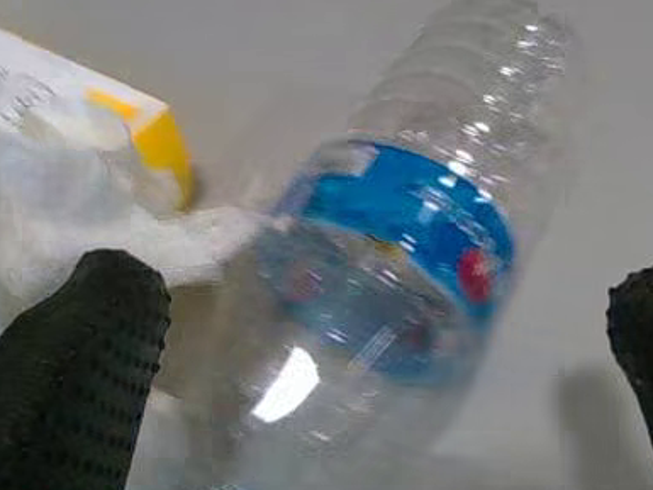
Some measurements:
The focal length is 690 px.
A string stretched from the spot at pixel 53,334 to the spot at pixel 390,172 would measure seventy-eight millimetres.
In terms of distance to the camera, between the spot at pixel 53,334 and the spot at pixel 226,472 the larger belongs to the spot at pixel 226,472.
The spot at pixel 648,324 sits ninety-one millimetres from the camera.
